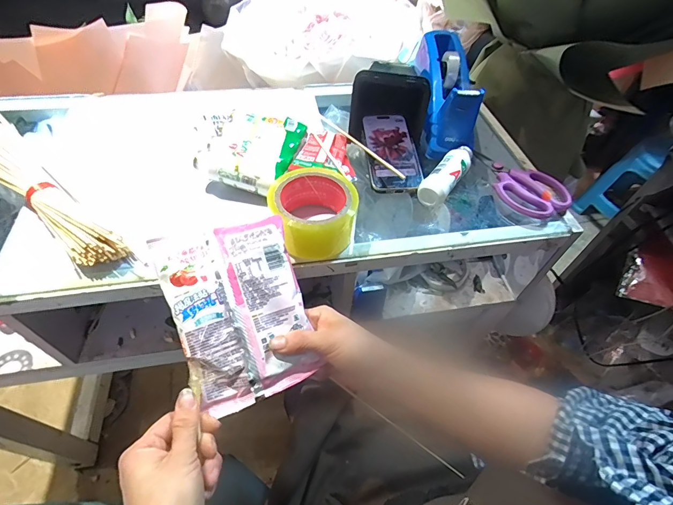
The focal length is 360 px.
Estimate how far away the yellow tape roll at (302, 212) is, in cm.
43.4
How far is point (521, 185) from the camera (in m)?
0.503
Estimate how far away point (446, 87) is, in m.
0.536
